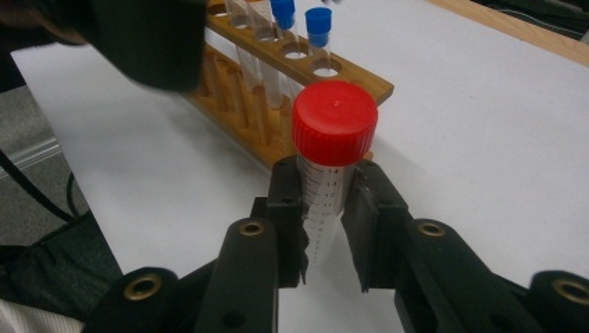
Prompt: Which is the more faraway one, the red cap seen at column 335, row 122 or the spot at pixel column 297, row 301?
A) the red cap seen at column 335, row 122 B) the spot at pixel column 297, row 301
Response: B) the spot at pixel column 297, row 301

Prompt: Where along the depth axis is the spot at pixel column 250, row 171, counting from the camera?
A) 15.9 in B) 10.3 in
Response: B) 10.3 in

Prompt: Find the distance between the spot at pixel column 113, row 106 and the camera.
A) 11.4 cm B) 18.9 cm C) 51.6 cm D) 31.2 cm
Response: D) 31.2 cm

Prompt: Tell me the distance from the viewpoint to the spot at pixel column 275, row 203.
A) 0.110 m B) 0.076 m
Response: B) 0.076 m

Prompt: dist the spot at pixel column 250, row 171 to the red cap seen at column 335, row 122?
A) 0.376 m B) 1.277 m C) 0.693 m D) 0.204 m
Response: D) 0.204 m

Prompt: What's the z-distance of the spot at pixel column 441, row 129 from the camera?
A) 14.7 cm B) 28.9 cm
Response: B) 28.9 cm

